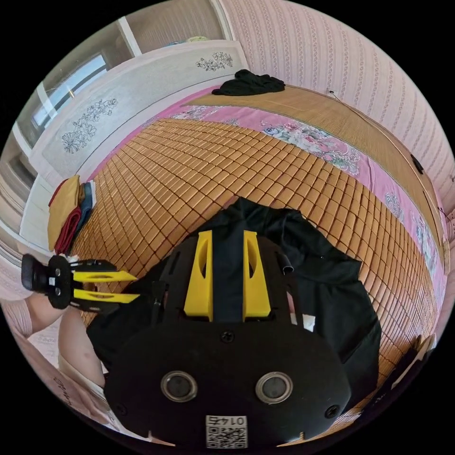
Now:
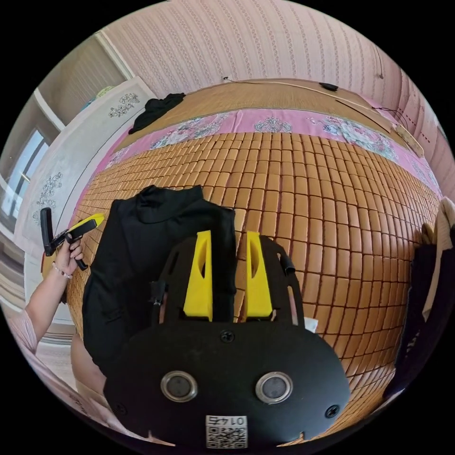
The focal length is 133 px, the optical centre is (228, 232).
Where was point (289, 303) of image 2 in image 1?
on the gripper
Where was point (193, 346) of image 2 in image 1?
on the gripper
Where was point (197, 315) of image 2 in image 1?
on the gripper
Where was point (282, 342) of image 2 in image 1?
on the gripper
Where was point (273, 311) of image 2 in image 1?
on the gripper
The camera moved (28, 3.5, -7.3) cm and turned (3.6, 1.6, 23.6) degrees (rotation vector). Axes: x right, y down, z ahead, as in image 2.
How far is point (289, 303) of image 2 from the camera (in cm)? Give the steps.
In image 1: it moves with the camera, so can't triangulate
Depth by eye ≈ 6.0 cm
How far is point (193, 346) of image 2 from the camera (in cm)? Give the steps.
In image 1: it moves with the camera, so can't triangulate
Depth by eye ≈ 3.9 cm
